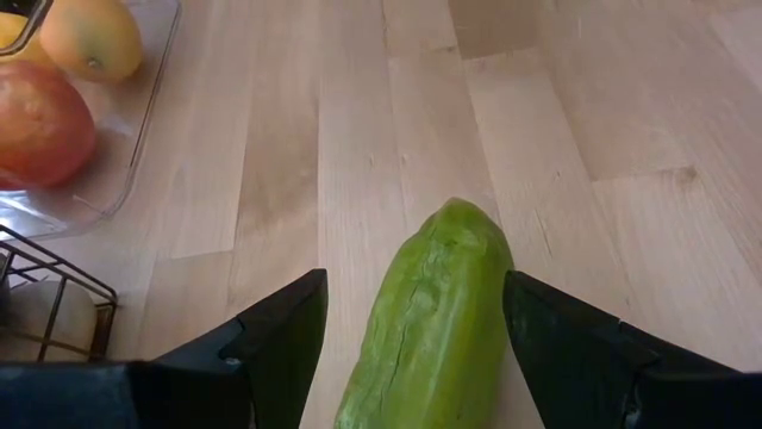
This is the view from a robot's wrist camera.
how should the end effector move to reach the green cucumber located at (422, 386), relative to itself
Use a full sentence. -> For the jaws to reach the green cucumber, they need to travel 0.1 inches right, 1.3 inches down and 0.1 inches back.
